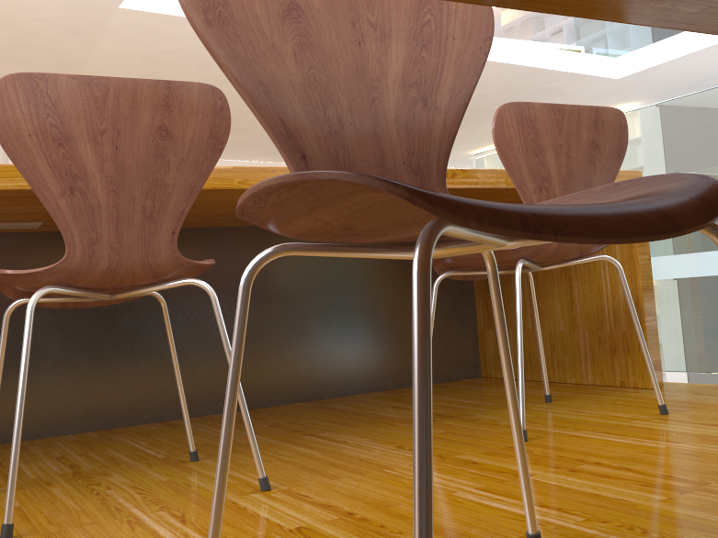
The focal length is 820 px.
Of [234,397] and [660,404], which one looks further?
[660,404]

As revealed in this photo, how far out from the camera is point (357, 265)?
105 inches

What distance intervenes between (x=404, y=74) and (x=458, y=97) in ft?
0.22

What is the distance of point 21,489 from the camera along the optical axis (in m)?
1.50

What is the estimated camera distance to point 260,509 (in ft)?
4.06

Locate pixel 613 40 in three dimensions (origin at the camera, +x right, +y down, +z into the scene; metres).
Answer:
(2.63, -2.37, 8.56)

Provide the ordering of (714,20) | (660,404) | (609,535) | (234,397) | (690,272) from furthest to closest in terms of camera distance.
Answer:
(690,272), (660,404), (609,535), (714,20), (234,397)

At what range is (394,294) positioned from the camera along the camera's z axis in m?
2.74

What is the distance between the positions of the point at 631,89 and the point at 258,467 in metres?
8.48

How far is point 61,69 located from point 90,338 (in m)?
5.95

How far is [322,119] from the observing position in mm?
828

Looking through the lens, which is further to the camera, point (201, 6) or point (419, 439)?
point (201, 6)

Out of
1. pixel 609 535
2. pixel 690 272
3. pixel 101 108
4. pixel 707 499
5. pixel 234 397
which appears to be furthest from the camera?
pixel 690 272

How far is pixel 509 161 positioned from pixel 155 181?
759 millimetres

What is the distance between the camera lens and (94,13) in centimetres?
630

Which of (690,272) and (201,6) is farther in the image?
(690,272)

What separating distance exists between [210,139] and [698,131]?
1.49 meters

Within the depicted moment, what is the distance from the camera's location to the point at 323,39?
0.86 metres

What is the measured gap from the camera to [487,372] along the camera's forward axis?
287 cm

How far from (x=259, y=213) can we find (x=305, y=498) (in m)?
0.74

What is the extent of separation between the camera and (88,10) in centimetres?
624

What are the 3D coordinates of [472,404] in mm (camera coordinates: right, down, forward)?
(305, 367, 2233)

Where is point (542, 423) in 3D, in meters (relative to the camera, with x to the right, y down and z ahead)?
(0.41, 0.34, 1.84)
